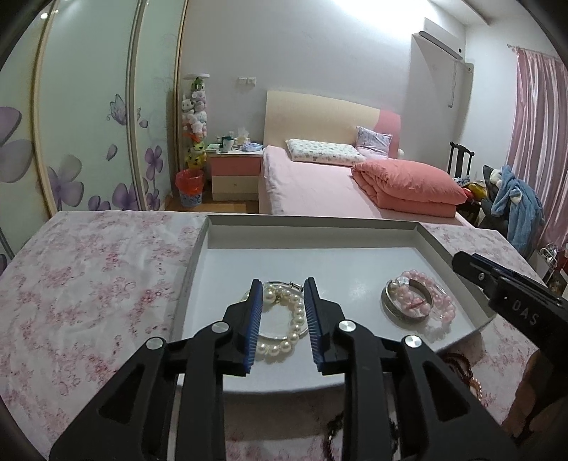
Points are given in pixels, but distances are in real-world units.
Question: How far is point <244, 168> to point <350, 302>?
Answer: 1.78 metres

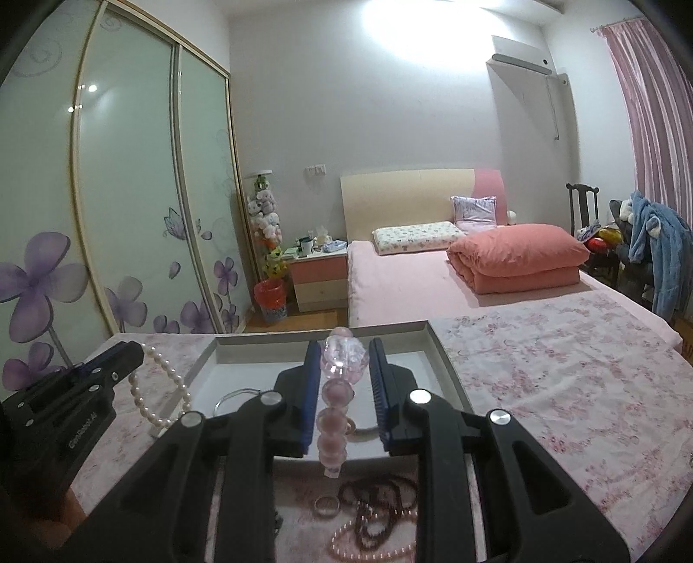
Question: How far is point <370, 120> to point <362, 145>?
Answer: 0.24 metres

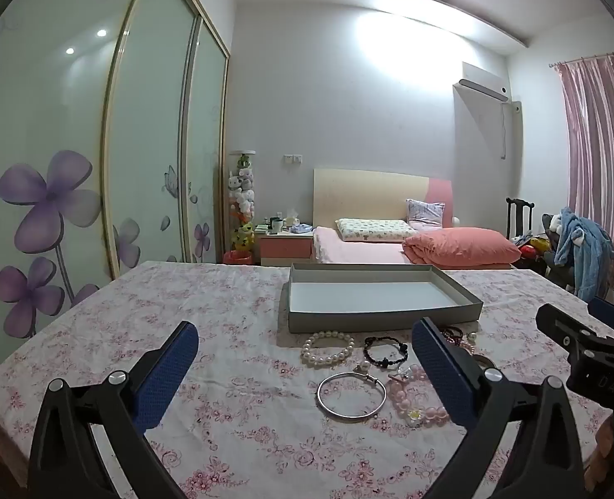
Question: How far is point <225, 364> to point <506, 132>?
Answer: 3.71 metres

